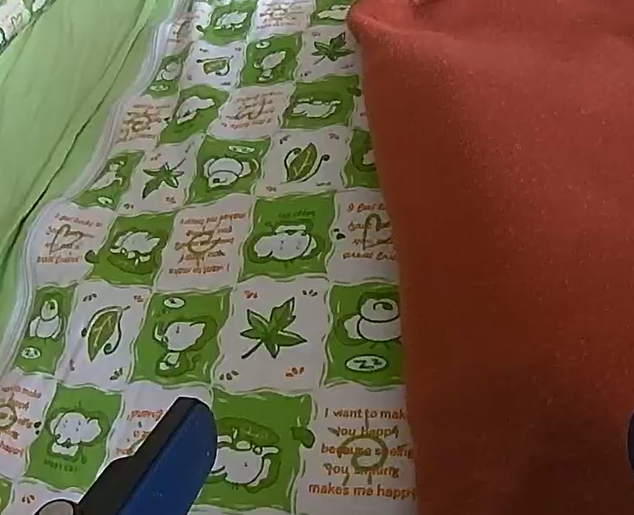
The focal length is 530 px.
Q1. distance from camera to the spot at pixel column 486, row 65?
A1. It's about 220 mm away.

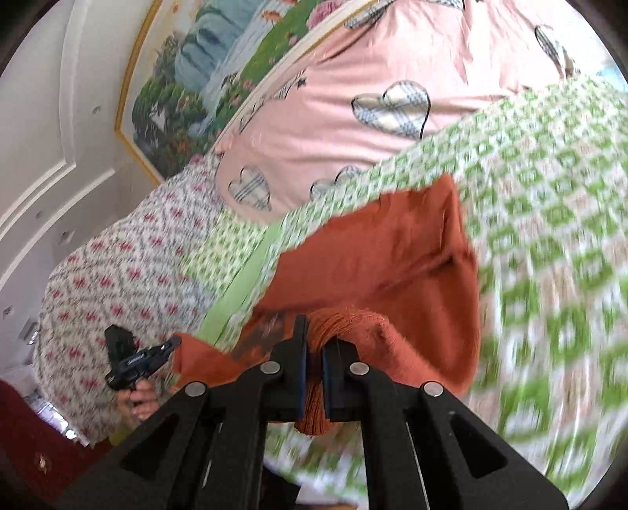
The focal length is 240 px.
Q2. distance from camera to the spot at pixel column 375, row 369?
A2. It's about 76 mm away.

